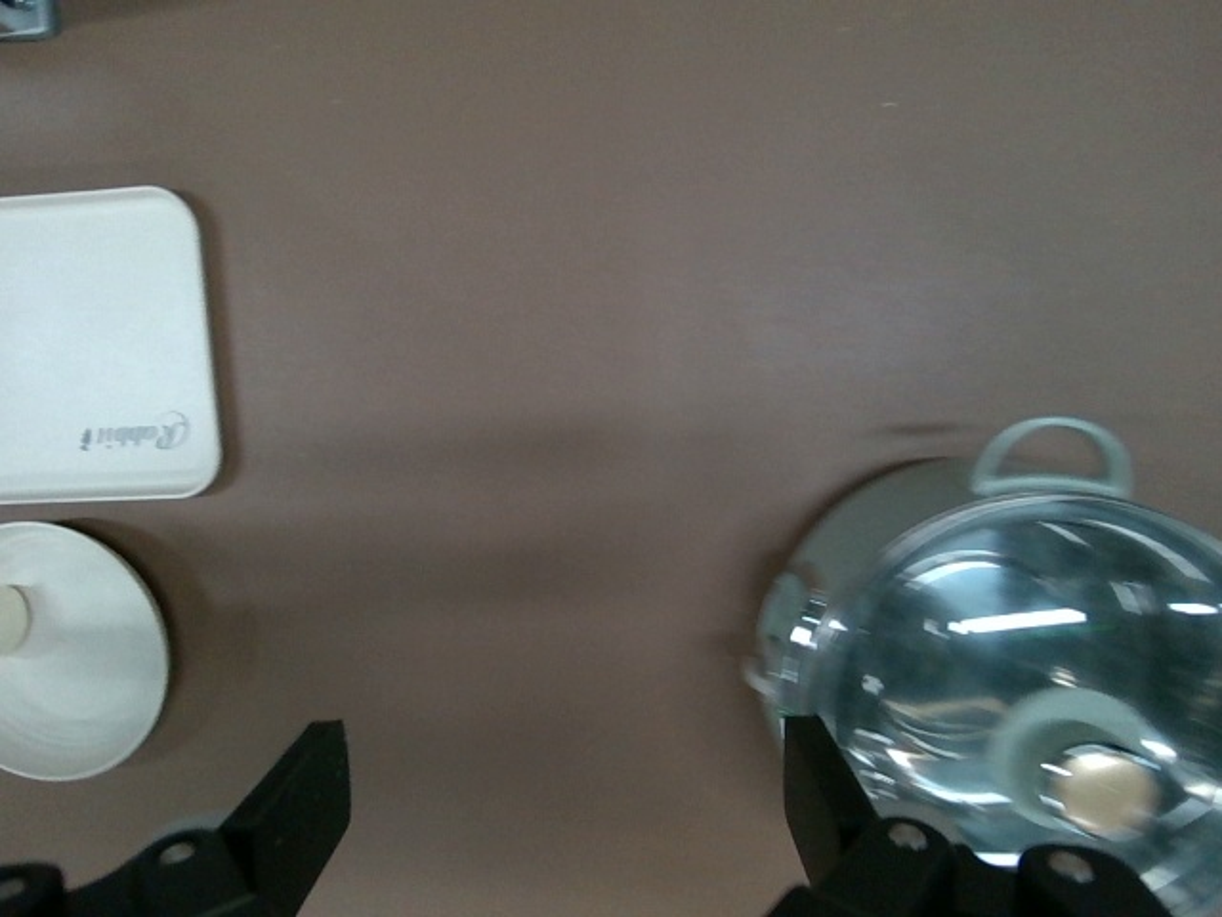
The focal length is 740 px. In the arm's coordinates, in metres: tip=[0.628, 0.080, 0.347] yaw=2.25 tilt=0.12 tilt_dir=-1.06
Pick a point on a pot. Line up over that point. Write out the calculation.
Pot: at (999, 635)
Spot straight below the gripper: (656, 501)
Gap right in the image ~ 0.210 m
Gap up in the image ~ -0.074 m
Image right, in the arm's axes = (cos(yaw), sin(yaw)) = (cos(2.25), sin(2.25)) = (-0.628, 0.778)
Image up, in the arm's axes = (-sin(yaw), cos(yaw)) = (-0.778, -0.628)
Move = gap right * image right + gap up * image up = 0.210 * (-0.628, 0.778) + (-0.074) * (-0.778, -0.628) = (-0.074, 0.210) m
Target = tip + move = (0.628, 0.080) + (-0.074, 0.210) = (0.554, 0.290) m
Length of the move = sqrt((-0.074)**2 + 0.210**2) = 0.223 m
Already lined up (within 0.02 m)? 0.223 >= 0.02, so no
